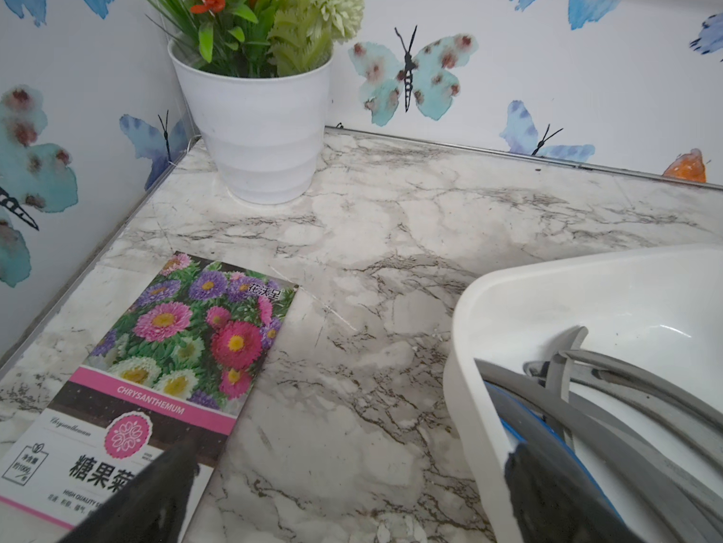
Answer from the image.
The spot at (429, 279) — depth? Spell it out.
Eleven inches

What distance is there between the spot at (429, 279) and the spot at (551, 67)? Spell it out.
Twelve inches

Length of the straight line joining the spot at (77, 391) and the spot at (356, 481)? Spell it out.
Seven inches

